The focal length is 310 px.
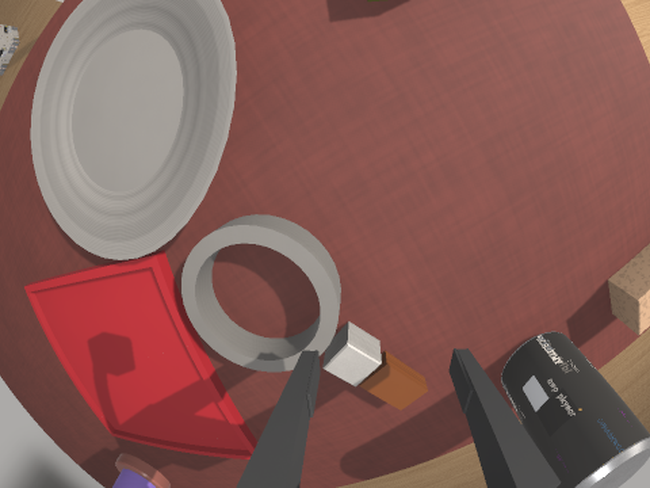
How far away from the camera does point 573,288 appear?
0.548ft

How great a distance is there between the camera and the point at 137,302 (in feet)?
0.67

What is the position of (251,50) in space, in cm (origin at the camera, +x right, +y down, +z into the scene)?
(-4.5, -10.8, 14.6)

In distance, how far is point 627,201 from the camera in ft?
0.46

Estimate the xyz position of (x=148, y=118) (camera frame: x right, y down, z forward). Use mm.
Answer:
(-113, -77, 160)

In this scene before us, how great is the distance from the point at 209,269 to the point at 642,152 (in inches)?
12.55

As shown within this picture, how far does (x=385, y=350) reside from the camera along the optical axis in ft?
0.64

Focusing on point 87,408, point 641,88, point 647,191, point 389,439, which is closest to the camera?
point 641,88

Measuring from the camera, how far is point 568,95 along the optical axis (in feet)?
0.42

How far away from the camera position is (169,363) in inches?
8.70

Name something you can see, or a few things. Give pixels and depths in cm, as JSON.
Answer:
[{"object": "plate", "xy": [133, 119], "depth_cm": 16.1}, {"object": "tray", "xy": [140, 357], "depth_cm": 22.5}, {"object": "block", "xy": [394, 382], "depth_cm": 18.6}, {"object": "cube", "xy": [352, 354], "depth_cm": 16.9}, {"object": "can", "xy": [574, 414], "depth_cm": 10.9}]

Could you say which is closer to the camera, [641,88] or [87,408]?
[641,88]

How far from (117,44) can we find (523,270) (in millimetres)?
315

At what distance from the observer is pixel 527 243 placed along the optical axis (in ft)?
0.53

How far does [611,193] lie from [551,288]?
0.08m

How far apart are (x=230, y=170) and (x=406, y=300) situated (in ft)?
0.43

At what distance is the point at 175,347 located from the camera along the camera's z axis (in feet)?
0.70

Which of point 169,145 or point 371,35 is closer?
point 371,35
